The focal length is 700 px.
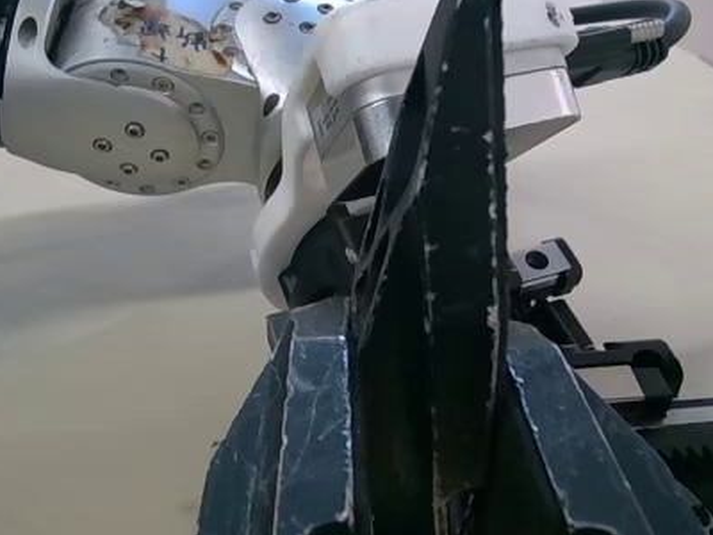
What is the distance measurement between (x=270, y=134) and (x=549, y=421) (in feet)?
0.492

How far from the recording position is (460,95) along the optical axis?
0.065 m

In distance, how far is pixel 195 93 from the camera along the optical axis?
201 mm

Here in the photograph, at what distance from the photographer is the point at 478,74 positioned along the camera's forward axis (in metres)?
0.065

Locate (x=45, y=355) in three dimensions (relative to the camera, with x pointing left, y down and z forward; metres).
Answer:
(0.101, 0.029, 0.229)

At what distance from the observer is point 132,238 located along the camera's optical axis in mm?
276

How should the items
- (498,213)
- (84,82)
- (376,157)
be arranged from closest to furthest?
(498,213), (376,157), (84,82)

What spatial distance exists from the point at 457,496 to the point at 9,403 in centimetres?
18.2

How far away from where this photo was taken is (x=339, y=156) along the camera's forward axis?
0.443 ft

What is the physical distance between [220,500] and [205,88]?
0.521ft

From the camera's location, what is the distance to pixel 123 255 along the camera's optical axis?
0.267 metres

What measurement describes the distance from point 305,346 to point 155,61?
14.9 cm

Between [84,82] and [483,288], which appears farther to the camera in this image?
[84,82]

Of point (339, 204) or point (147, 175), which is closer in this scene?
point (339, 204)

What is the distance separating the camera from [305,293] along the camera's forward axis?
0.163 metres

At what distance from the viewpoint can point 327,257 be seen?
0.157 meters

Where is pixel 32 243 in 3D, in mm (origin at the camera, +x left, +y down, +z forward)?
(128, -10, 277)

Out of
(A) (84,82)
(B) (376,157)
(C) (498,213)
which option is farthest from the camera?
(A) (84,82)

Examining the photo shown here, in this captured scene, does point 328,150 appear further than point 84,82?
No

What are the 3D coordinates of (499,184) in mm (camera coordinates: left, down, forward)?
(-14, -8, 66)

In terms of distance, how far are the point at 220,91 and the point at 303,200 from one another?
0.225 feet

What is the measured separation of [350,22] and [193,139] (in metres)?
0.095

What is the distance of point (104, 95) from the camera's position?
0.646ft
